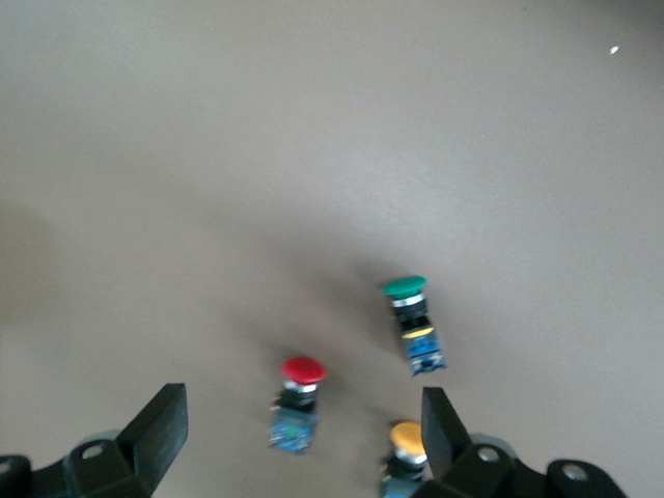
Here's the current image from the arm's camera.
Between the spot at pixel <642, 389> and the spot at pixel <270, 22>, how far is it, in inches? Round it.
18 inches.
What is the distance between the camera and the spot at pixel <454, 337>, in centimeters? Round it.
36 centimeters.
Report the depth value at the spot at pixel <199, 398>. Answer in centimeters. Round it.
39 centimeters.
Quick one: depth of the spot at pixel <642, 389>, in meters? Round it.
0.34 meters.
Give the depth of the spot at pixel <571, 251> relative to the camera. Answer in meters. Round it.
0.34 meters.
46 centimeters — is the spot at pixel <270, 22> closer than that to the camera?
Yes.
